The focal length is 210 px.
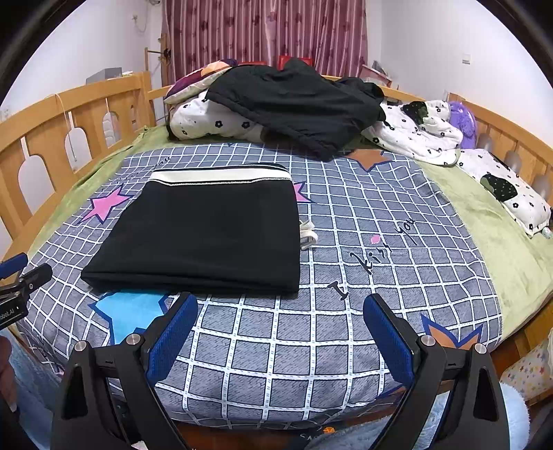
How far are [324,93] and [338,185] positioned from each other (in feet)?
1.051

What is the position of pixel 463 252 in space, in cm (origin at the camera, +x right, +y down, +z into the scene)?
(35.6, 3.1, 30.1)

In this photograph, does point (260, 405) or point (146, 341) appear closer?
point (146, 341)

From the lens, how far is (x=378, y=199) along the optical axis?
43.7cm

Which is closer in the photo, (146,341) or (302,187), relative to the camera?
(146,341)

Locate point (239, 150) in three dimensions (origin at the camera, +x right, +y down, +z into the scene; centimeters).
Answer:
(-12.3, -25.6, 59.5)

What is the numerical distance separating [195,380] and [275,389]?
0.274ft

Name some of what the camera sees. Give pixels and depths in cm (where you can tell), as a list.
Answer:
- checked sheet [346, 277]: 27.4 cm
- purple plush toy [463, 121]

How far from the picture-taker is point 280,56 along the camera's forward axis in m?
1.673

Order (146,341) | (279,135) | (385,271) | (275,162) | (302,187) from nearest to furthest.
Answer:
(146,341) < (385,271) < (302,187) < (275,162) < (279,135)

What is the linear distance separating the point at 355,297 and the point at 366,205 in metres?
0.233

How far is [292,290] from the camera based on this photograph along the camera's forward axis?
24.9 centimetres

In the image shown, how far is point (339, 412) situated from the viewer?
163 mm

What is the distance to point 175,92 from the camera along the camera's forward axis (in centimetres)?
61.0

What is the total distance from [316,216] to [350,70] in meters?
2.533

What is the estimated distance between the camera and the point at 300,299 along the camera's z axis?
0.251 meters

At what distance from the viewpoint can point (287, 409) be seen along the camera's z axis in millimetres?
164

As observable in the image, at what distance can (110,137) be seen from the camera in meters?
0.677
